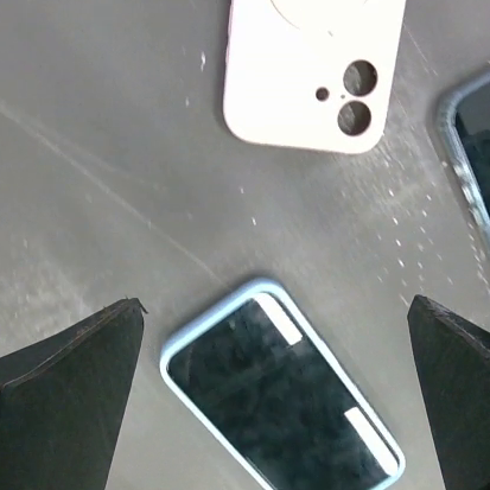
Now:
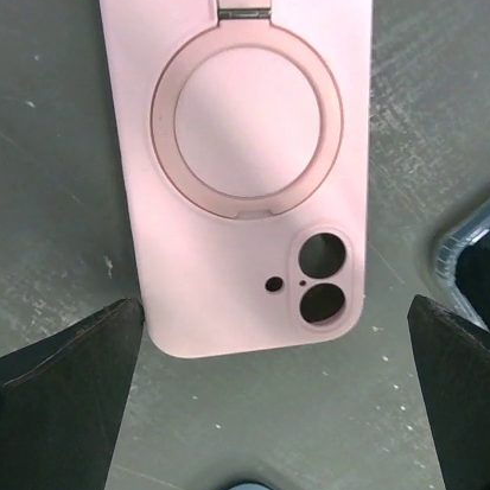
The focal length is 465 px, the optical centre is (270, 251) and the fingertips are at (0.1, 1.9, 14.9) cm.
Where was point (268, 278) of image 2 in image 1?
[319, 87]
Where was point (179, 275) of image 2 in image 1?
[256, 63]
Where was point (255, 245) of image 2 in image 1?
[314, 56]
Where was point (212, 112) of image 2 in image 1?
out of view
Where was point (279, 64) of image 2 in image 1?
out of view
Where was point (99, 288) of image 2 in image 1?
[192, 74]
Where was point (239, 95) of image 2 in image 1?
out of view
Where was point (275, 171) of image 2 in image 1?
[339, 0]
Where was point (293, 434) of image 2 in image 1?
[310, 245]
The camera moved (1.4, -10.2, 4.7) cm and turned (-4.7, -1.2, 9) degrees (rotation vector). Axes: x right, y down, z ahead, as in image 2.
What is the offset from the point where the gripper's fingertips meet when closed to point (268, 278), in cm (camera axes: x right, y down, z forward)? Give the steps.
Same point in image 1: (319, 87)
Lens distortion: small
Corrected for the turn = (319, 87) rotated by (4.7, 1.2, -9) degrees = (300, 36)
Disparity in y = 36 - 278 = -242 px
Pixels from centre = 36 - 251 = -215 px
Depth = (focal length * move down - pixels from centre * move ahead) / disparity = (465 * (-10.2) - (-215) * 4.7) / (-242) = (-4743 - (-1010.5)) / (-242) = -3732.5 / (-242) = 15.4 cm
Right of the camera = (x - centre x) * depth / focal length = (268 - 270) * 15.4 / 465 = -0.1 cm
Down from the camera = (y - centre y) * depth / focal length = (278 - 251) * 15.4 / 465 = 0.9 cm
Offset = (right, down, depth) - fingertips = (-0.1, 0.9, 15.4) - (0.1, 1.9, 14.9) = (-0.2, -1.0, 0.5) cm
Between the fingers? maybe
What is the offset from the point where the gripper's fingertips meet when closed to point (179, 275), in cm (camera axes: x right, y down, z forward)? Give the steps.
Same point in image 1: (256, 63)
Lens distortion: small
Corrected for the turn = (256, 63) rotated by (4.7, 1.2, -9) degrees = (232, 21)
Disparity in y = 21 - 275 = -254 px
Pixels from centre = 21 - 251 = -230 px
Depth = (focal length * move down - pixels from centre * move ahead) / disparity = (465 * (-10.2) - (-230) * 4.7) / (-254) = (-4743 - (-1081)) / (-254) = -3662 / (-254) = 14.4 cm
Right of the camera = (x - centre x) * depth / focal length = (179 - 270) * 14.4 / 465 = -2.8 cm
Down from the camera = (y - centre y) * depth / focal length = (275 - 251) * 14.4 / 465 = 0.7 cm
Offset = (right, down, depth) - fingertips = (-2.8, 0.7, 14.4) - (0.1, 1.9, 14.9) = (-2.9, -1.2, -0.5) cm
Between the fingers? maybe
